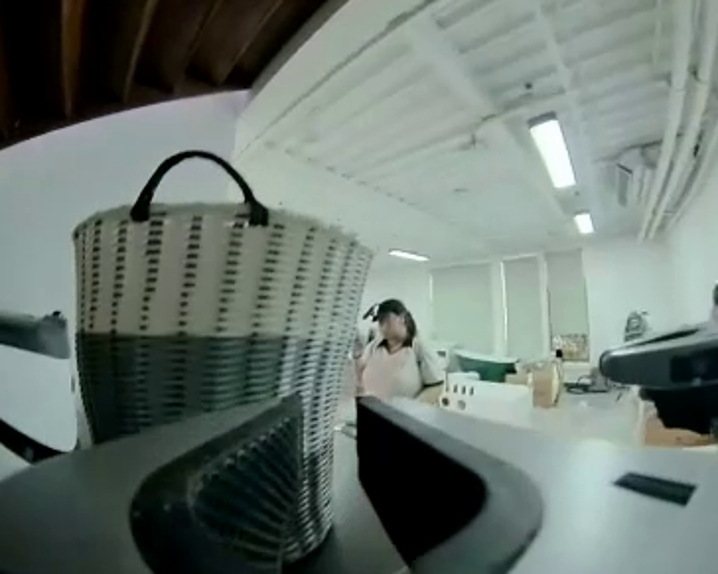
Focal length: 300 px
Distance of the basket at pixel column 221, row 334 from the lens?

Somewhere near 11 in.

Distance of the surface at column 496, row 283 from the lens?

Somewhere near 222 in.

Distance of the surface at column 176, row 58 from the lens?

Somewhere near 37 in.

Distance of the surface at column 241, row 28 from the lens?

Somewhere near 39 in.

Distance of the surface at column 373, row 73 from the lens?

Somewhere near 63 in.

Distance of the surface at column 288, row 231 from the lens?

Somewhere near 12 in.

